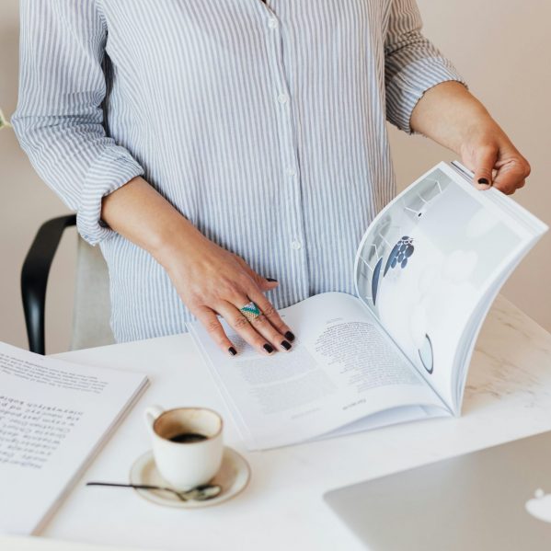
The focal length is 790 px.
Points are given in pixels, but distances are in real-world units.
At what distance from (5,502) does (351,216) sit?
0.73m

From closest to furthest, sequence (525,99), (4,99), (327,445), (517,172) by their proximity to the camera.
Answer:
(327,445)
(517,172)
(4,99)
(525,99)

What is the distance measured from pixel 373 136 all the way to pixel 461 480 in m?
0.65

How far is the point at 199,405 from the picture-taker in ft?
3.32

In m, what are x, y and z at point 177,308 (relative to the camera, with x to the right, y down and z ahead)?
(-0.16, 0.06, 1.31)

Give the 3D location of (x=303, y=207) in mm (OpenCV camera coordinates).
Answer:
(45, -111, 1288)

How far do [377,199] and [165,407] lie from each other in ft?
1.83

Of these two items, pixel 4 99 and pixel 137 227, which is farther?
pixel 4 99

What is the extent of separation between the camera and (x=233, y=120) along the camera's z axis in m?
1.22

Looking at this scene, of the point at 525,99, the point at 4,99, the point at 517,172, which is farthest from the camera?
the point at 525,99

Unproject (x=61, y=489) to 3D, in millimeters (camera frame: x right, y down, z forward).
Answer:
(-228, 228, 844)

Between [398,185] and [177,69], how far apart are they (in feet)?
3.88

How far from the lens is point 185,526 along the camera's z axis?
2.63ft

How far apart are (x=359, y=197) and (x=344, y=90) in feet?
0.59

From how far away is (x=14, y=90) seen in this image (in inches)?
67.6

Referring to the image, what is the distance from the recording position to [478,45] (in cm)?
217

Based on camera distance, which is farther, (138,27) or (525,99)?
(525,99)

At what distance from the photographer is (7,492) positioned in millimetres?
832

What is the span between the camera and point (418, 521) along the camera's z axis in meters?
0.80

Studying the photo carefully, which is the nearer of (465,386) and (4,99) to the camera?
(465,386)

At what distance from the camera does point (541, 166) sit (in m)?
2.39

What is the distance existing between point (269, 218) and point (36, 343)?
1.71ft

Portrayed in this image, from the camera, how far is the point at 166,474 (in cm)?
81
